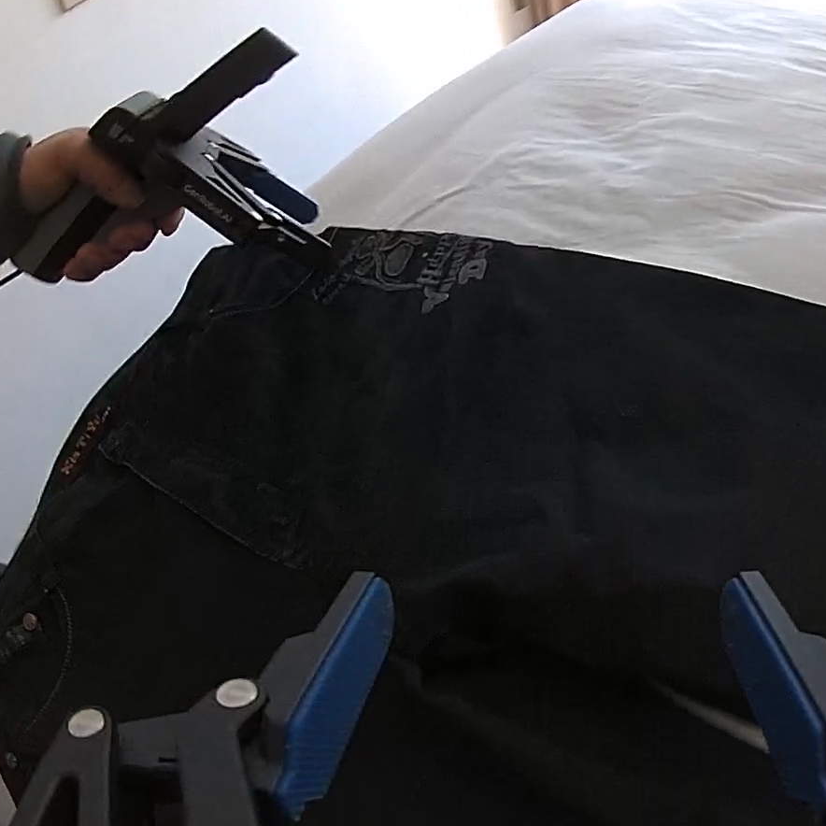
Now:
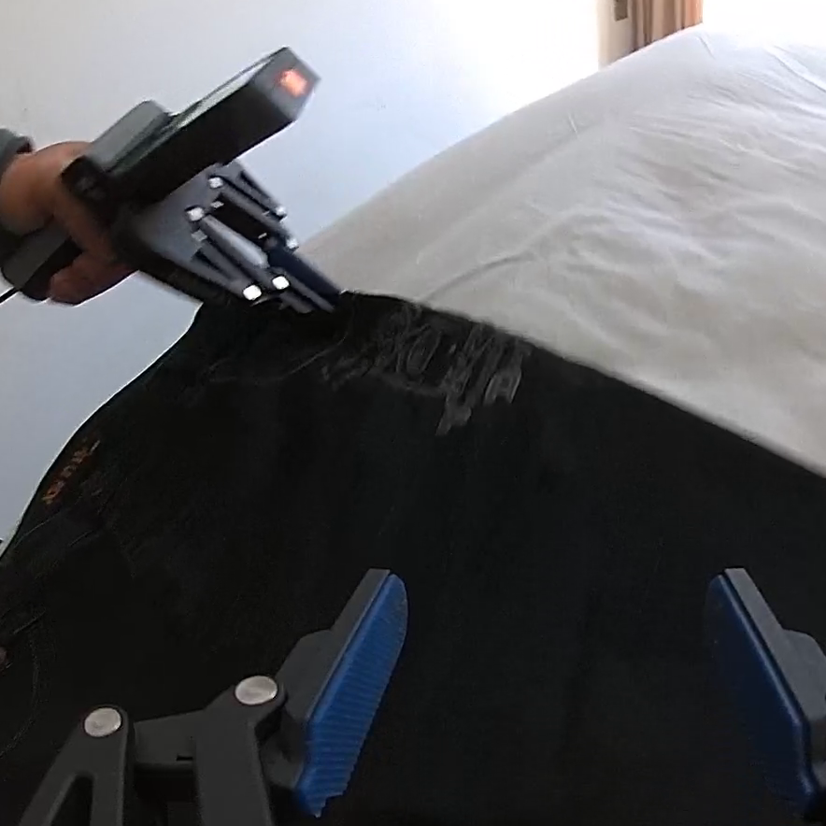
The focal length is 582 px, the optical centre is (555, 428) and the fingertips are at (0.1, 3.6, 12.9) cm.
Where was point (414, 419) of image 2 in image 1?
[400, 307]
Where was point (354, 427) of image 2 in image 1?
[349, 325]
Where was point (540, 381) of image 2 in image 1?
[504, 262]
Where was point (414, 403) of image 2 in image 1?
[398, 295]
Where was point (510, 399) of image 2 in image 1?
[481, 277]
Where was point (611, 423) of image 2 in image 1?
[568, 281]
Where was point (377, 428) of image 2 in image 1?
[367, 321]
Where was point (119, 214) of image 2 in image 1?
[152, 150]
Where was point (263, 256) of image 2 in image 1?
[258, 196]
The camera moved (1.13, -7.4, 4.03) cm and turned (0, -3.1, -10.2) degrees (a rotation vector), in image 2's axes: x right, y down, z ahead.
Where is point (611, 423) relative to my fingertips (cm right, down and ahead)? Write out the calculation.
Same point in image 1: (568, 281)
Lens distortion: small
Corrected for the turn = (568, 281) rotated by (0, 3.1, 10.2) degrees = (625, 288)
Parallax in y = 288 - 423 = -135 px
Pixels from centre = 288 - 428 = -140 px
Depth = (focal length * move down - pixels from centre * move ahead) / parallax = (582 * (-7.4) - (-140) * 4.03) / (-135) = (-4306.8 - (-564.2)) / (-135) = -3742.6 / (-135) = 27.7 cm
Right of the camera = (x - centre x) * depth / focal length = (611 - 555) * 27.7 / 582 = 2.7 cm
Down from the camera = (y - centre y) * depth / focal length = (423 - 428) * 27.7 / 582 = -0.2 cm
From the fingertips = (right, down, depth) - fingertips = (2.7, -0.2, 27.7) - (0.1, 3.6, 12.9) = (2.6, -3.8, 14.8) cm
Between the fingers? no
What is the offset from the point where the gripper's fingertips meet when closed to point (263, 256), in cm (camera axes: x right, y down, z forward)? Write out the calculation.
Same point in image 1: (258, 196)
Lens distortion: too large to triangulate
Estimated depth ≈ 27.1 cm
Right of the camera ≈ -15.5 cm
Down from the camera ≈ -9.1 cm
From the fingertips = (right, down, depth) - fingertips = (-15.5, -9.1, 27.1) - (0.1, 3.6, 12.9) = (-15.6, -12.7, 14.2) cm
Between the fingers? no
